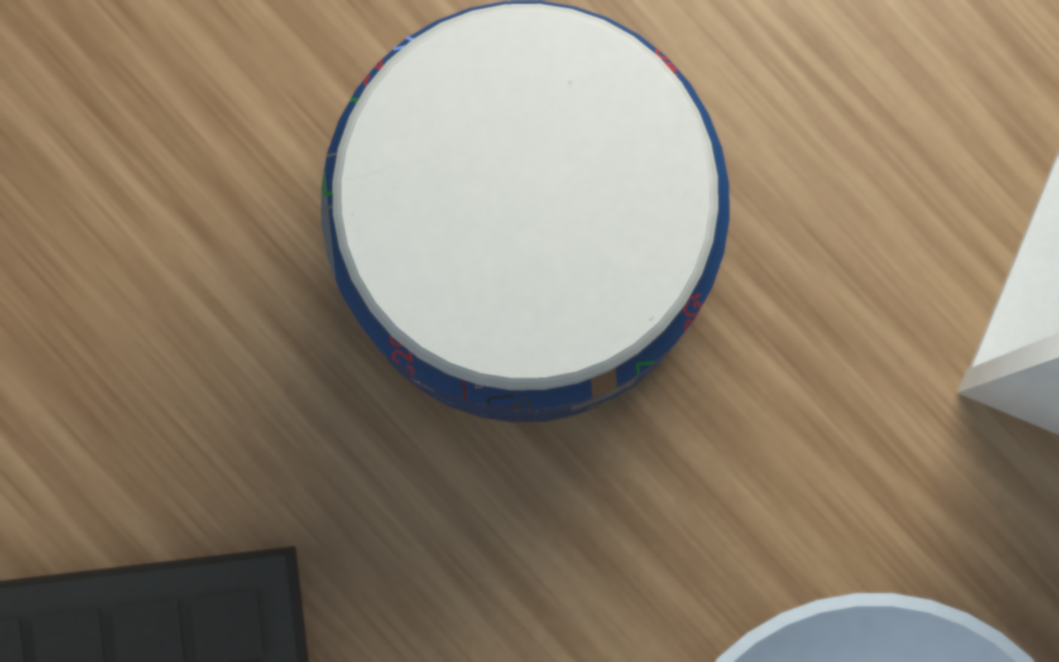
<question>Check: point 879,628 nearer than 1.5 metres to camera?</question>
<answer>Yes</answer>
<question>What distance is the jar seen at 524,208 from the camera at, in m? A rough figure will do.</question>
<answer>0.73 metres</answer>
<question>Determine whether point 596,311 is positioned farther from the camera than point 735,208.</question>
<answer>No</answer>
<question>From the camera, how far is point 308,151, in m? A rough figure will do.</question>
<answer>0.85 metres</answer>
